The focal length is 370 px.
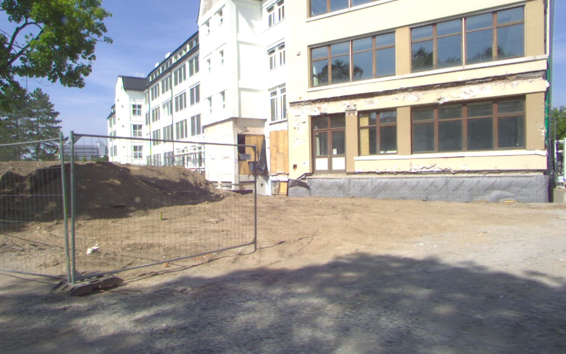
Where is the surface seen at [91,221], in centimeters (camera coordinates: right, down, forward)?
(-582, 131, 1091)

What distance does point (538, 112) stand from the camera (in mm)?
18494

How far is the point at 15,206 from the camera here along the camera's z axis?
1339 cm

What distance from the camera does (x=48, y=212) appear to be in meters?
12.9

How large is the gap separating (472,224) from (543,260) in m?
4.03

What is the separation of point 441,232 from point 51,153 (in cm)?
7706

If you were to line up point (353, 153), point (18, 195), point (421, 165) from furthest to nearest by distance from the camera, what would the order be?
1. point (353, 153)
2. point (421, 165)
3. point (18, 195)

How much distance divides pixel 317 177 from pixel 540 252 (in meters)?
16.7

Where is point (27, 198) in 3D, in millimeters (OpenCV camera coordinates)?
(-10539, 869, 14643)

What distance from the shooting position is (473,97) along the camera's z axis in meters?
19.6

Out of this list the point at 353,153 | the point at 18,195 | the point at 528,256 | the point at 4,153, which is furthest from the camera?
the point at 4,153

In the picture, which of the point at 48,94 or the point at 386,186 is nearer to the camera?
the point at 386,186

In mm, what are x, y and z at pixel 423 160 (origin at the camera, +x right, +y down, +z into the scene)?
(7497, -841, 20707)

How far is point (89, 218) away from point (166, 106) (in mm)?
53736

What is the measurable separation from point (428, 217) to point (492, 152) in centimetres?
1030

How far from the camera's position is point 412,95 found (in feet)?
68.8

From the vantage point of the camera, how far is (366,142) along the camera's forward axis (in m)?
22.5

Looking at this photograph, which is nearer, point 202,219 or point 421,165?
point 202,219

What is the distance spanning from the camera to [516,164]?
1887cm

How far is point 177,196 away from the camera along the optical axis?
1840 centimetres

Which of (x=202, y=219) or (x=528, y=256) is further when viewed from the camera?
(x=202, y=219)

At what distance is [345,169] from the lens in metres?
23.0

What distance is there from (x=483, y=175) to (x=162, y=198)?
15717 millimetres
